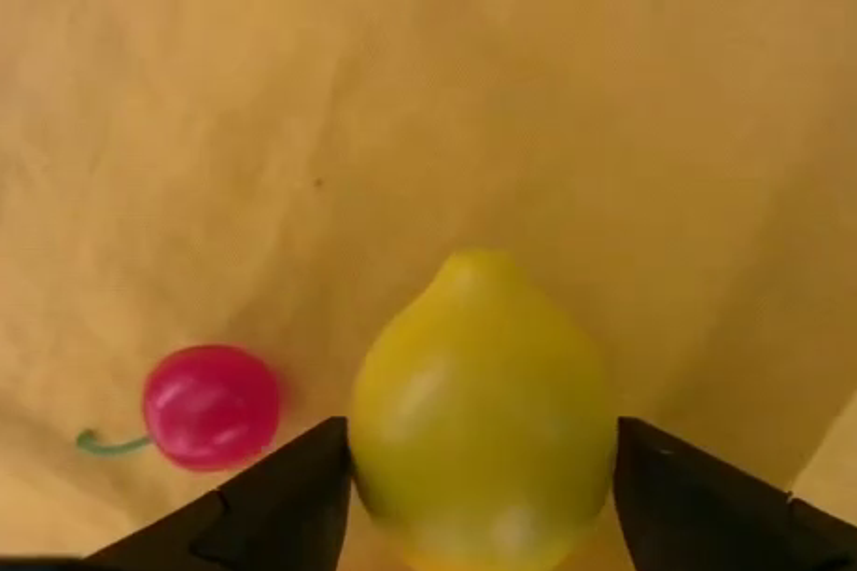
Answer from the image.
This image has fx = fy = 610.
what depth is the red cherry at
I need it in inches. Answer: about 4.4 inches
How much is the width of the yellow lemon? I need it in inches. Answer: about 1.9 inches
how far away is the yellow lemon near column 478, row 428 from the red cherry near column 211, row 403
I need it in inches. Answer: about 2.0 inches
